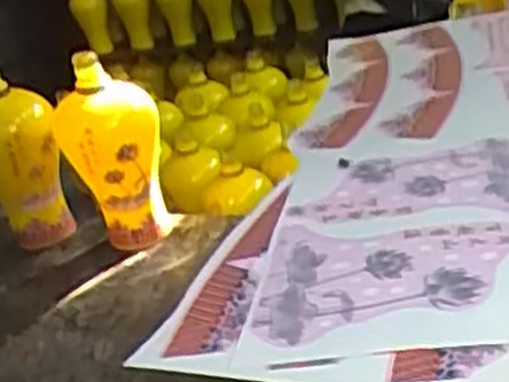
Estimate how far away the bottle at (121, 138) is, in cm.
91.1
